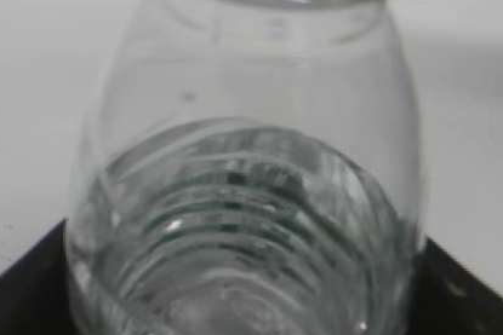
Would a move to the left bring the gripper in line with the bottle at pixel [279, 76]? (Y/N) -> N
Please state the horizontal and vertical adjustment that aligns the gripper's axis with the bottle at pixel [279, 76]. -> 2.4 cm to the right; 2.1 cm down.
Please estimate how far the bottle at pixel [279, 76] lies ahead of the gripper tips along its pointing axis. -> Roughly 18.4 cm.
